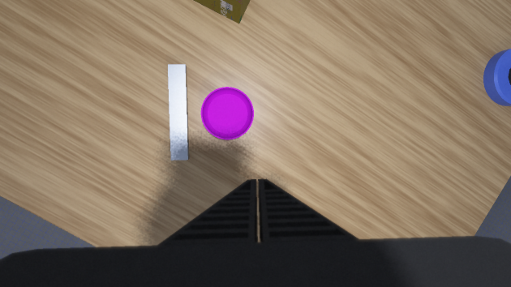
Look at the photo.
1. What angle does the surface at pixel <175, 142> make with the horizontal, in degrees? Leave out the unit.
0
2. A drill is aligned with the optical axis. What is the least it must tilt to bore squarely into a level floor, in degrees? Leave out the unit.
7
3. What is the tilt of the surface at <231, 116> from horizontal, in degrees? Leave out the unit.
0
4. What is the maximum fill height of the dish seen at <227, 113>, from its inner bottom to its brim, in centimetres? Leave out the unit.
1.5
